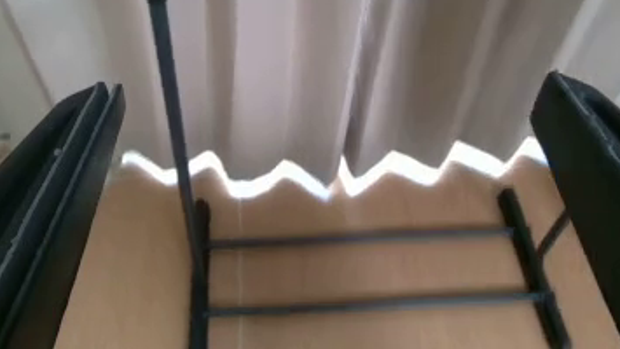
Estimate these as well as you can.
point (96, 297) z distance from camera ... 1.22 metres
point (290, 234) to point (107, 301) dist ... 0.43 metres
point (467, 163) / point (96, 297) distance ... 0.95 metres
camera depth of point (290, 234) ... 1.35 metres
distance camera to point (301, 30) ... 1.07 metres
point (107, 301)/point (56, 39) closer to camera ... point (56, 39)
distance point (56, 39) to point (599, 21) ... 1.04 metres
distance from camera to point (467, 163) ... 1.51 metres
